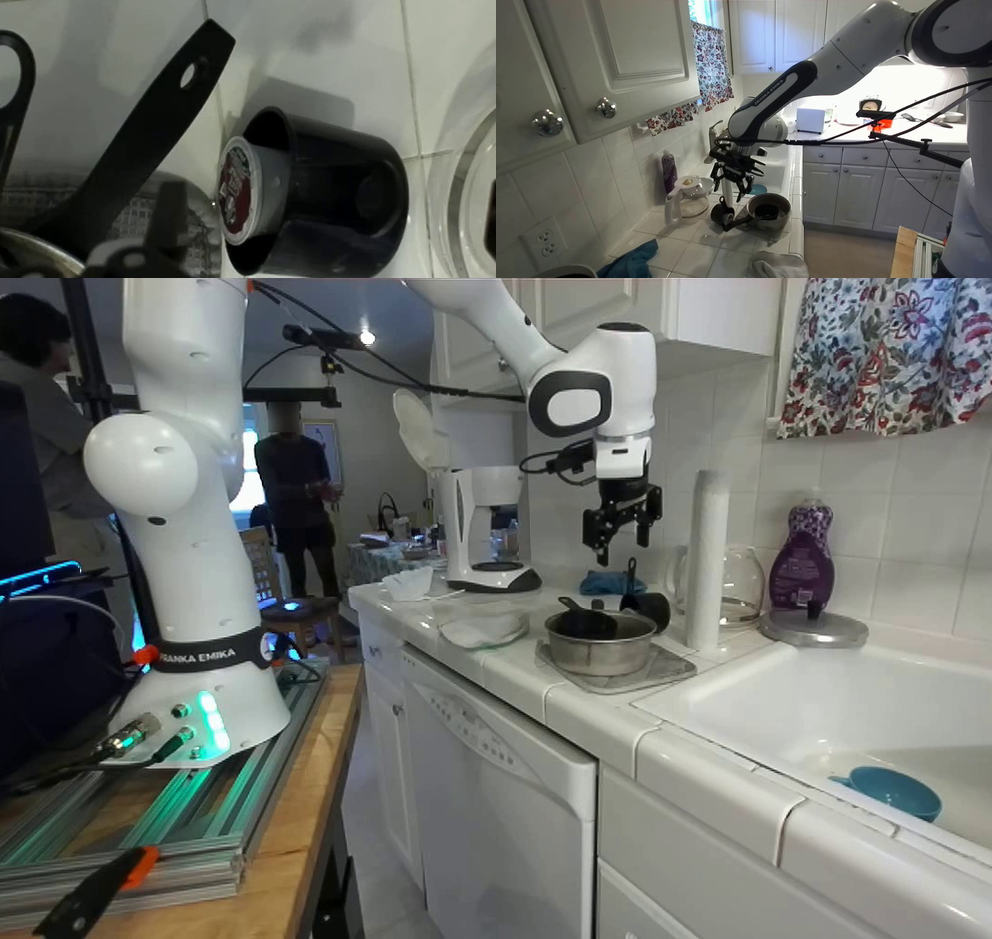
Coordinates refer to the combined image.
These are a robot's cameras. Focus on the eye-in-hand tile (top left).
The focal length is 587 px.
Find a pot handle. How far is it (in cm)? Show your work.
Pixel: (141, 134)
Opposite edges: (53, 244), (233, 39)
Size in the image = sqrt((233 - 53)^2 + (244 - 39)^2) = 273 px
Actual size ≈ 10.7 cm
Depth = focal length * actual size / size in the image = 587 * 10.7 / 273 = 23.0 cm
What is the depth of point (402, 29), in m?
0.321
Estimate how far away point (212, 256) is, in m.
0.295
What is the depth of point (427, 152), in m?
0.332
